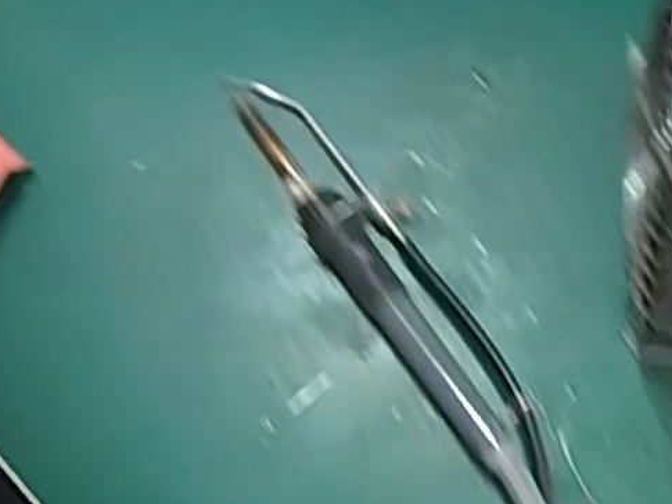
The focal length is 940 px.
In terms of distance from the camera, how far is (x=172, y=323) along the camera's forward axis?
0.378 metres

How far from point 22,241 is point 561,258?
0.217 meters

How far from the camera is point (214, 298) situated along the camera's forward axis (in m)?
0.377

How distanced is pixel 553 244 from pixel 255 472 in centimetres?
14.4

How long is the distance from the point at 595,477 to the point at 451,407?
0.206 ft

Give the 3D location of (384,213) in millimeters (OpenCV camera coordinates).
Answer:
(19, -15, 364)

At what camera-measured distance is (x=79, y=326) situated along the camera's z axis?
382 millimetres

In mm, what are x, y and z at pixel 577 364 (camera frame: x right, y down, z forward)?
(91, 43, 349)

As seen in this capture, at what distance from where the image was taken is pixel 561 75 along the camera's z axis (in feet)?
1.275

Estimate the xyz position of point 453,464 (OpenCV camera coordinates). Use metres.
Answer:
(0.044, 0.078, 0.343)

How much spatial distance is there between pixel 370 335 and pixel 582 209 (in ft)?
0.316

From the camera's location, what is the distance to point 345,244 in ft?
1.158

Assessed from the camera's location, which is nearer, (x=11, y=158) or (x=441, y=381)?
(x=441, y=381)

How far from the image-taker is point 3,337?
0.381 meters

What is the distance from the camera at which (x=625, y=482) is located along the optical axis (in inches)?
13.22

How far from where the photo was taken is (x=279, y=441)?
35.8 cm

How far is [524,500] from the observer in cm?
31.0

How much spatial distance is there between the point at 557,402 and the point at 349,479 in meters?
0.083
